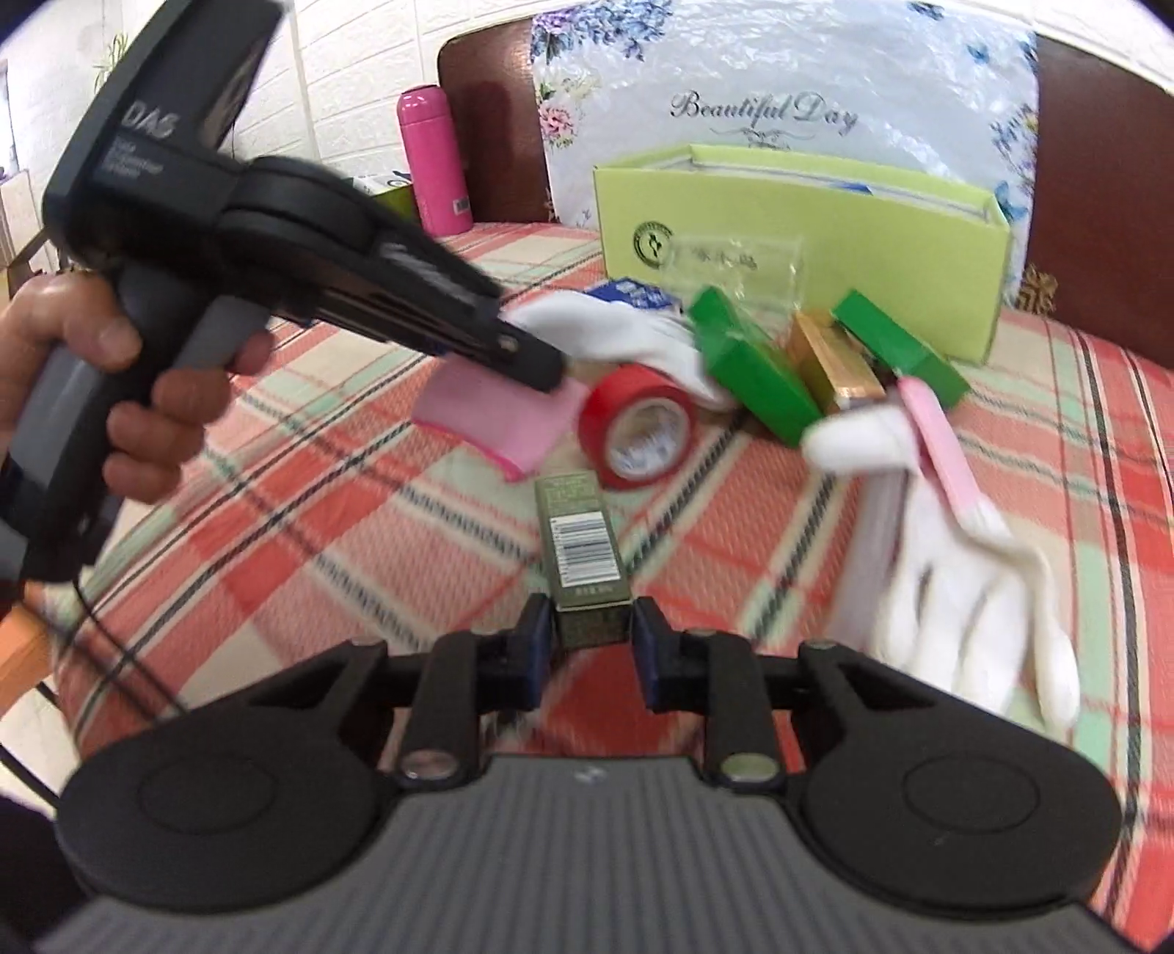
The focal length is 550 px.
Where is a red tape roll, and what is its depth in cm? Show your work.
Location: (637, 422)
Edges: (585, 454), (689, 396)
Size in the image = sqrt((689 - 585)^2 + (454 - 396)^2) = 119 px
Actual size: about 4.6 cm
Depth = focal length * actual size / size in the image = 550 * 4.6 / 119 = 21.3 cm
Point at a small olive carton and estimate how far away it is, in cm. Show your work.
Location: (580, 555)
Edges: (544, 566), (617, 553)
Size in the image = sqrt((617 - 544)^2 + (566 - 553)^2) = 74 px
Actual size: about 1.8 cm
Depth = focal length * actual size / size in the image = 550 * 1.8 / 74 = 13.4 cm
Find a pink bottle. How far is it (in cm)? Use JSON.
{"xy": [425, 120], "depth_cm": 51.0}
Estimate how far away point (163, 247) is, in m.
0.10
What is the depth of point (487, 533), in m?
0.21
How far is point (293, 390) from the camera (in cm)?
32.8
